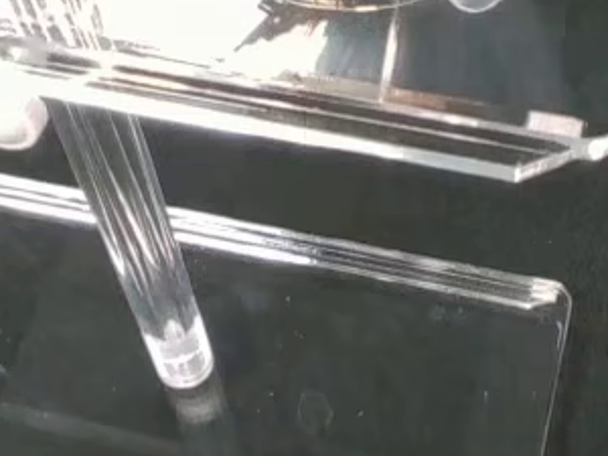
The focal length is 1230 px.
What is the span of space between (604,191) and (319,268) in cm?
8.9

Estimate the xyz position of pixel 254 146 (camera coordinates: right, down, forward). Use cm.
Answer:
(-1.6, -2.5, 38.7)

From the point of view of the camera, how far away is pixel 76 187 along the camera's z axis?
1.255 feet

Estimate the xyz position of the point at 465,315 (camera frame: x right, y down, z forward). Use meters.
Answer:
(0.046, 0.025, 0.350)

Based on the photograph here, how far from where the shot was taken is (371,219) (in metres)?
0.370

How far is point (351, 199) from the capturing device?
374 mm

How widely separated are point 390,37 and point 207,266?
0.673 ft

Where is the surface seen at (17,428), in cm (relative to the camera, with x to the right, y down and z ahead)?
(-7.9, 5.5, 34.1)

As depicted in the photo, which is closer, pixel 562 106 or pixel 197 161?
pixel 562 106

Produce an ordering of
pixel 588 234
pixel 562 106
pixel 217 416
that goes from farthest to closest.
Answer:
1. pixel 588 234
2. pixel 217 416
3. pixel 562 106

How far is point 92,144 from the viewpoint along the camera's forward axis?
247 mm

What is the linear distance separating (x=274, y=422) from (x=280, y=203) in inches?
2.84

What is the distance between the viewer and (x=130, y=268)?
288 mm

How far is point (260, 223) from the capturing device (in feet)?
1.220

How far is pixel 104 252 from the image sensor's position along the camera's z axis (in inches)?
14.55

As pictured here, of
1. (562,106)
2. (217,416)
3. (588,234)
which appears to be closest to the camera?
(562,106)

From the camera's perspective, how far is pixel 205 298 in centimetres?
35.8

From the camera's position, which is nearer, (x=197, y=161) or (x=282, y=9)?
(x=282, y=9)

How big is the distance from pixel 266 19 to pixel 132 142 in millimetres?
87

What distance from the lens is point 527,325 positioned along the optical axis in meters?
0.347

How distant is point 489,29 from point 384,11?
1.5 cm

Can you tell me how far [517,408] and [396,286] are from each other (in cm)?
5.0
